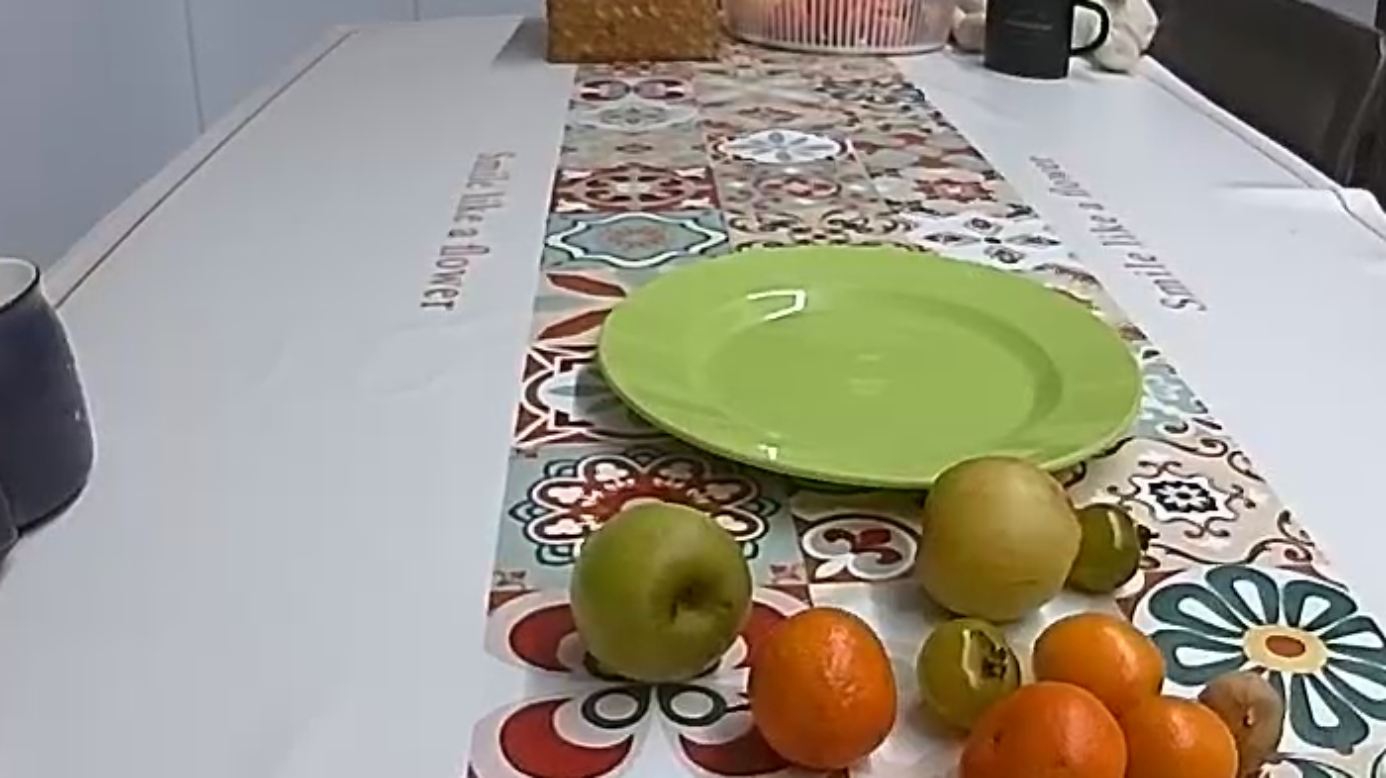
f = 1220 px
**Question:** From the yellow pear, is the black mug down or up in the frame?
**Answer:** Up

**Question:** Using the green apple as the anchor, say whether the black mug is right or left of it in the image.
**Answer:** Right

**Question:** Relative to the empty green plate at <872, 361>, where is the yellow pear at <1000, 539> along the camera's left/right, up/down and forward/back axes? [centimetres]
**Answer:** Right by 0.4 cm; down by 7.1 cm; back by 16.5 cm

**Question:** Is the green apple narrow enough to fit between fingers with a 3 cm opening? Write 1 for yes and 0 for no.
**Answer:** 0

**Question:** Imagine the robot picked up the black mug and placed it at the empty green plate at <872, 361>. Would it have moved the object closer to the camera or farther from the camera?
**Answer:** Closer

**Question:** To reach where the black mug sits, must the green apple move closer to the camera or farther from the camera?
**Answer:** Farther

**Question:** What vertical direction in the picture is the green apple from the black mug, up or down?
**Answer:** Down

